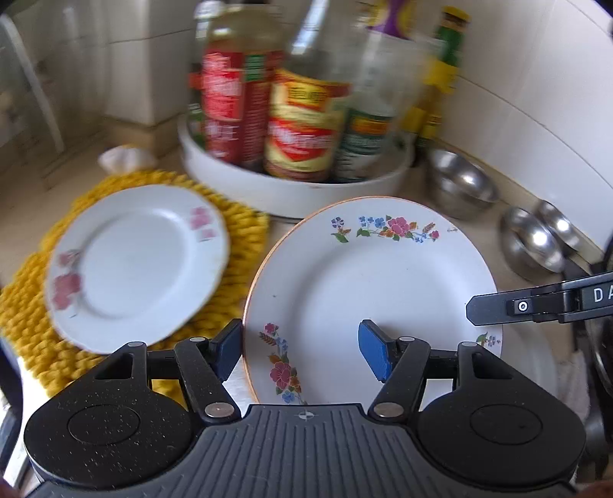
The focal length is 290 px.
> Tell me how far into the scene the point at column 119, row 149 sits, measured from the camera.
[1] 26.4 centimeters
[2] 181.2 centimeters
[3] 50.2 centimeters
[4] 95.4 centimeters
1
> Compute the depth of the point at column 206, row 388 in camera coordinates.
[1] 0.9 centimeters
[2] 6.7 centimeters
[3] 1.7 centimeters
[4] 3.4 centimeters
2
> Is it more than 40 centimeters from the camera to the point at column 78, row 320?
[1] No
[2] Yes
1
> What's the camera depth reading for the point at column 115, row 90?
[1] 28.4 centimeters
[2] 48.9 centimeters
1
